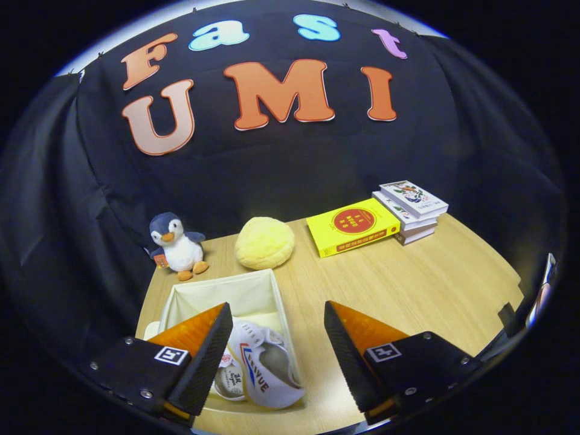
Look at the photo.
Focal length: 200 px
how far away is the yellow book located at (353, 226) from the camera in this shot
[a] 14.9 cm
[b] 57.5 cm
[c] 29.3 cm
b
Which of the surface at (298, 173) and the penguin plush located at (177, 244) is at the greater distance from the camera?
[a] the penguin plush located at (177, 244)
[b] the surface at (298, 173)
b
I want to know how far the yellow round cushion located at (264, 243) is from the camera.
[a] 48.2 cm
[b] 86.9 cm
a
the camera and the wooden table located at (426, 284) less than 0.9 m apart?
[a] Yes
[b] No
a
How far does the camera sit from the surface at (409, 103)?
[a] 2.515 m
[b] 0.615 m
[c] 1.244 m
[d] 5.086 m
b
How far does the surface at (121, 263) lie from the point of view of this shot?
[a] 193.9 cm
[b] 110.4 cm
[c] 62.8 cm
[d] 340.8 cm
c
